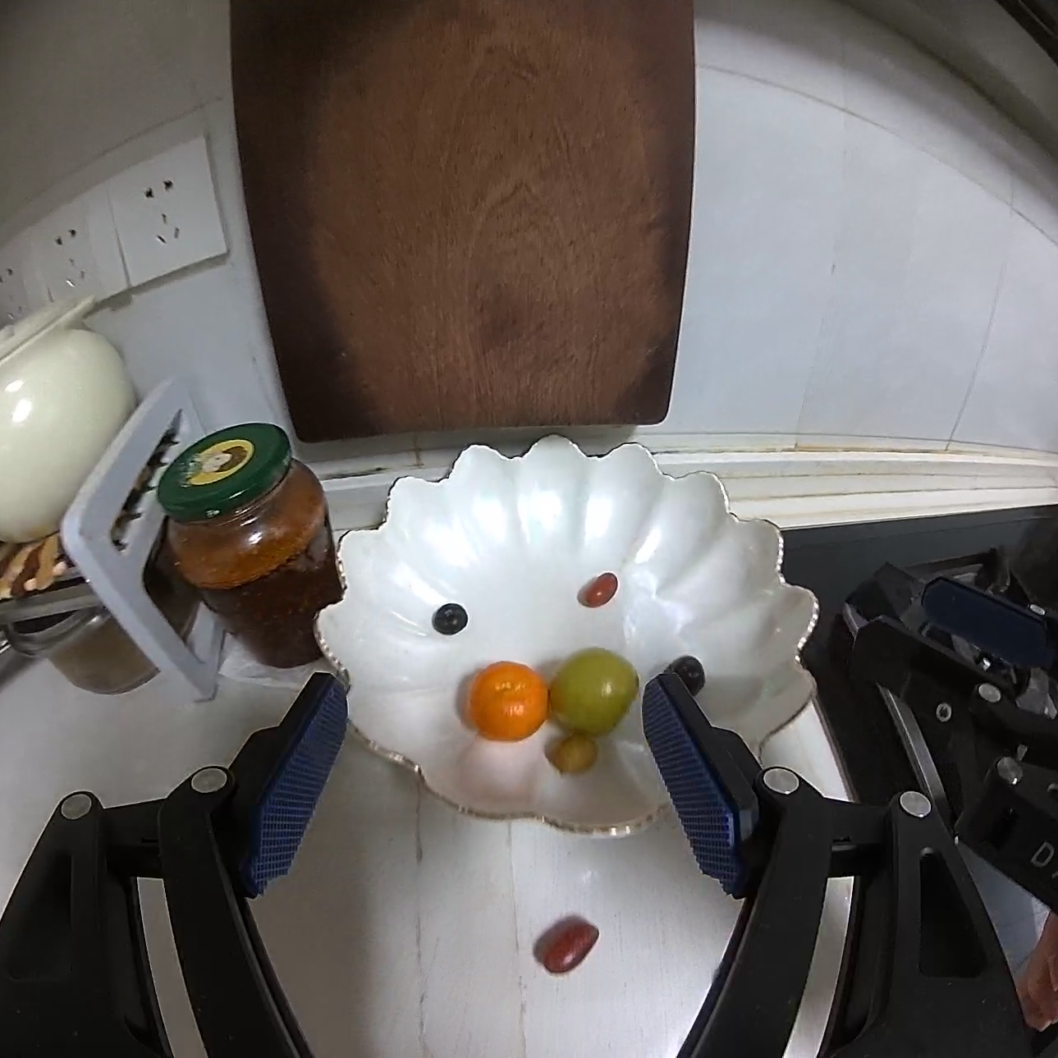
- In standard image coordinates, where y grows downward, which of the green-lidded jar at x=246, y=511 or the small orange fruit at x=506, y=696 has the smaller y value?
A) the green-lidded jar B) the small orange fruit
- A)
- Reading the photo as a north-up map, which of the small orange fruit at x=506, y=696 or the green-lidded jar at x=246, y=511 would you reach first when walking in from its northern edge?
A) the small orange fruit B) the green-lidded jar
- B)
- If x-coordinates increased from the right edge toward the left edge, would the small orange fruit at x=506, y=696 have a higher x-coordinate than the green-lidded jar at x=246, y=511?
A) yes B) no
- B)
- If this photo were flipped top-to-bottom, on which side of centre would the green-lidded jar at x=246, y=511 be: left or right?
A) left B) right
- A)
